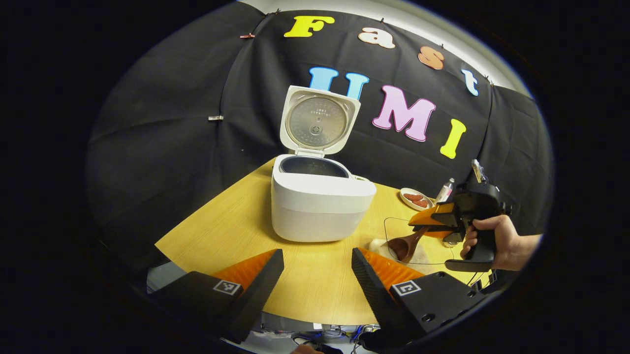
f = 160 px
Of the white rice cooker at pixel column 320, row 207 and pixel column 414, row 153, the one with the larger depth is pixel column 414, row 153.
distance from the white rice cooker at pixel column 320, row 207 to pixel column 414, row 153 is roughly 825mm
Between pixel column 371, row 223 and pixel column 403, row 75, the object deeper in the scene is pixel column 403, row 75.
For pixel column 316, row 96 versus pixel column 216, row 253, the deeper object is pixel column 316, row 96.
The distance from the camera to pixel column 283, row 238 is 358mm.
